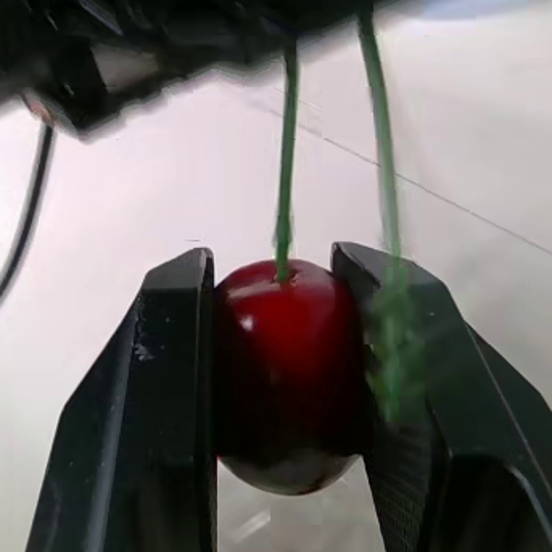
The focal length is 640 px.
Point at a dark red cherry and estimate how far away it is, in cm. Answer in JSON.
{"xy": [287, 369], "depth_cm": 7.4}
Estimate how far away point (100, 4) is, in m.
0.093
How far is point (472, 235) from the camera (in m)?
0.315
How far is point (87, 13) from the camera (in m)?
0.096
